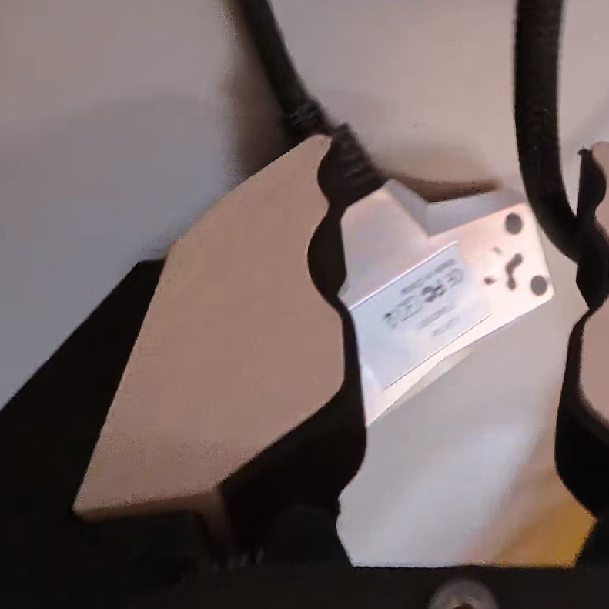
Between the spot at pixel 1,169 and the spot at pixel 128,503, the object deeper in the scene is the spot at pixel 1,169.
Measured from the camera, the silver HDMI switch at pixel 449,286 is 19.2 centimeters away.
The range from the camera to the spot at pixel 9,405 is 8.5 centimeters.
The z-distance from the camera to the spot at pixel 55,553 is 7.0 centimeters.
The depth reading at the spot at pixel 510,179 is 19.8 centimeters.
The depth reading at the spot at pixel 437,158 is 19.4 centimeters.
